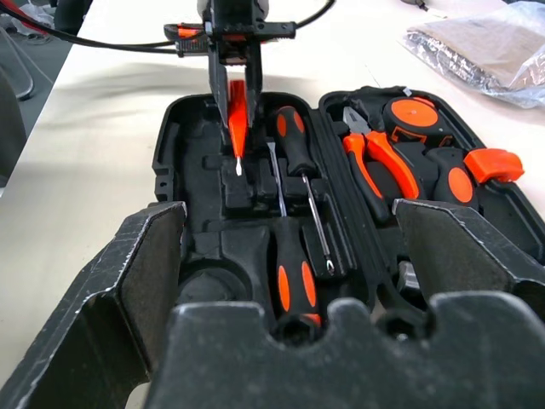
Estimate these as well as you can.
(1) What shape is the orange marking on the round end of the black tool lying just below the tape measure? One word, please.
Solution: Round
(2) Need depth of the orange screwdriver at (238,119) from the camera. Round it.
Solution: 29 centimetres
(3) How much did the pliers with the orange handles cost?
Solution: Can't tell from the photo.
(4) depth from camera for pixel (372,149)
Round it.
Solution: 30 centimetres
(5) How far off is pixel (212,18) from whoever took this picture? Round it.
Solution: 26 centimetres
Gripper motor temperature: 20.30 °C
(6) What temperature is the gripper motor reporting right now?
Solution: 20.30 °C
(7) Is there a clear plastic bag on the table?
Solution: Yes, a clear plastic bag is lying on the table near the top right.
